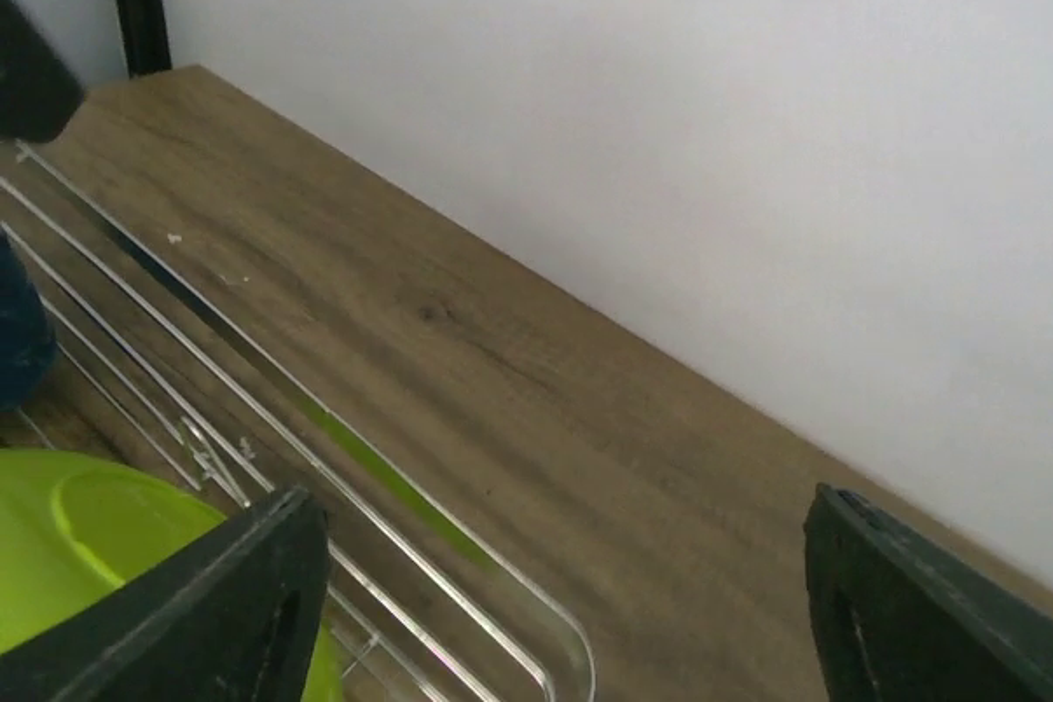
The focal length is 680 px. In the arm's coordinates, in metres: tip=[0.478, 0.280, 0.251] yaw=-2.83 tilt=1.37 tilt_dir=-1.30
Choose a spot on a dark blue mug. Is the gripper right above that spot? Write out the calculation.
Dark blue mug: pixel (28, 344)
Spot straight below the gripper: below the picture
Error right in the picture ≈ -0.216 m
Error up in the picture ≈ 0.174 m
Picture right, in the arm's axes = (cos(yaw), sin(yaw)) = (cos(-2.83), sin(-2.83)) = (-0.952, -0.307)
Picture up, in the arm's axes = (-sin(yaw), cos(yaw)) = (0.307, -0.952)
Move = error right × picture right + error up × picture up = -0.216 × (-0.952, -0.307) + 0.174 × (0.307, -0.952) = (0.259, -0.099) m
New position = tip + move = (0.478, 0.280) + (0.259, -0.099) = (0.737, 0.181) m
Length of the move = √(0.259² + (-0.099)²) = 0.277 m
Lined up (within 0.02 m)? 0.277 ≥ 0.02, so no
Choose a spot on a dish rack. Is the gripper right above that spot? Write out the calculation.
Dish rack: pixel (432, 619)
Spot straight below the gripper: below the picture
Error right in the picture ≈ -0.010 m
Error up in the picture ≈ 0.097 m
Picture right, in the arm's axes = (cos(yaw), sin(yaw)) = (cos(-2.83), sin(-2.83)) = (-0.952, -0.307)
Picture up, in the arm's axes = (-sin(yaw), cos(yaw)) = (0.307, -0.952)
Move = error right × picture right + error up × picture up = -0.010 × (-0.952, -0.307) + 0.097 × (0.307, -0.952) = (0.039, -0.089) m
New position = tip + move = (0.478, 0.280) + (0.039, -0.089) = (0.517, 0.191) m
Length of the move = √(0.039² + (-0.089)²) = 0.097 m
Lined up (within 0.02 m)? 0.097 ≥ 0.02, so no
